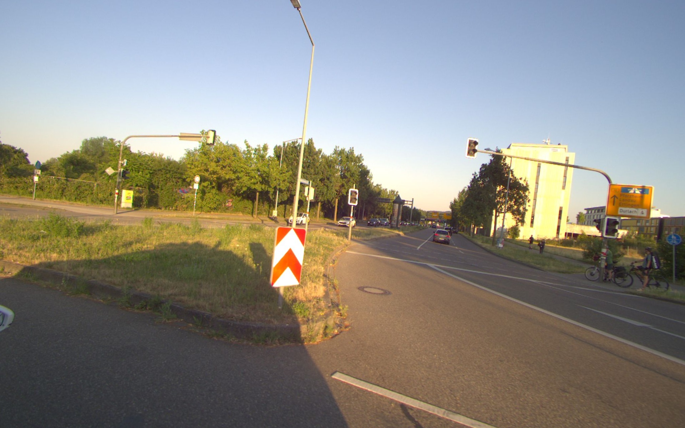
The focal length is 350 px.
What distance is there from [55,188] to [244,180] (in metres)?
16.1

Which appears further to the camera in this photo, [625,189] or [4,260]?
[625,189]

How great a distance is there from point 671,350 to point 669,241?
1865 centimetres

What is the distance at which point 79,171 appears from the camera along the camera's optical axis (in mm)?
72918

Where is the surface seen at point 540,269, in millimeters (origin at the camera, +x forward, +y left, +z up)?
(21032, -11724, -2613)

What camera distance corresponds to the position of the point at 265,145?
1493 inches

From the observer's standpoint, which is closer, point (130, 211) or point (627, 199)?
point (627, 199)

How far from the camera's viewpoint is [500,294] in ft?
31.7

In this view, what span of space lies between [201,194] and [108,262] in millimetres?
33840

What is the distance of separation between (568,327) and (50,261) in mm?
9426

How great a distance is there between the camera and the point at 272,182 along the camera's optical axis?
122ft

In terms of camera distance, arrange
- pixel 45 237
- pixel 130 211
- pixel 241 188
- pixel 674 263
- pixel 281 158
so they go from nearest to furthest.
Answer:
pixel 45 237
pixel 674 263
pixel 130 211
pixel 241 188
pixel 281 158

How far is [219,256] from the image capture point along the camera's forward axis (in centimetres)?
851

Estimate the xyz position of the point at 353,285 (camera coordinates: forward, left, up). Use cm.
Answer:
(809, -22, -138)

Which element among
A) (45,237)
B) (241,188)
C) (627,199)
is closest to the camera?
(45,237)

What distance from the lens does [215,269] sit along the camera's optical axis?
6.84 meters

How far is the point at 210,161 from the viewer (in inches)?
1458

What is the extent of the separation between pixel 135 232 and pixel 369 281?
732 cm

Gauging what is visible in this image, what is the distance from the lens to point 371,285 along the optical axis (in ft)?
27.9

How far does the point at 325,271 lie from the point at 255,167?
31.9 metres

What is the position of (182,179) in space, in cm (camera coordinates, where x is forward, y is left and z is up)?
(3992, 1829, 483)

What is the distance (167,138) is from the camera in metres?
23.6

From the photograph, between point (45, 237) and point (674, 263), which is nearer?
point (45, 237)
